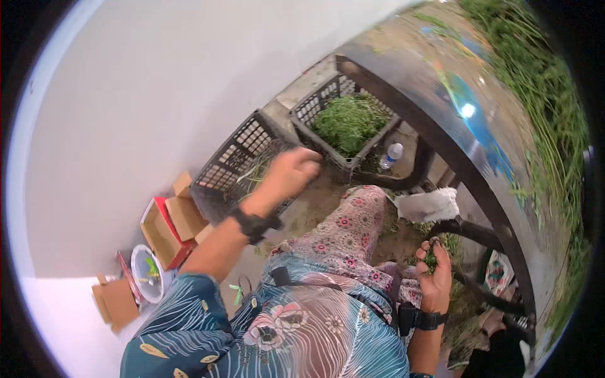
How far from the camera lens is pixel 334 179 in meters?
0.96

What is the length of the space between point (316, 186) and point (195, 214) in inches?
26.73

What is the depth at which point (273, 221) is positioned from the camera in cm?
33.0

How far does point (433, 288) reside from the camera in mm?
261

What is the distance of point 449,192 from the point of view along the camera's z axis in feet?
1.41

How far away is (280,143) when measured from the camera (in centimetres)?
103.8

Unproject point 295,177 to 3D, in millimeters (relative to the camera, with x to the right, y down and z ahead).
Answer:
(-10, -28, 311)

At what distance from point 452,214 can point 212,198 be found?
39.78 inches

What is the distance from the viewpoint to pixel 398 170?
0.90m

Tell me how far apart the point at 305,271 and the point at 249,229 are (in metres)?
0.14

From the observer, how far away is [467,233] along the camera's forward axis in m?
0.40

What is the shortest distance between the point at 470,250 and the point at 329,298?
1.07 metres

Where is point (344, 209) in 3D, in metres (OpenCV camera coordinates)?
(0.102, 0.036, 0.459)

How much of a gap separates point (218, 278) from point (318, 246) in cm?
20.9

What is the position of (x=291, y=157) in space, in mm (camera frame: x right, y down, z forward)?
(-17, -64, 328)

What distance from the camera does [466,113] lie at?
172 millimetres

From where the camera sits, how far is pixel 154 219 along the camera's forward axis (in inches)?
34.91
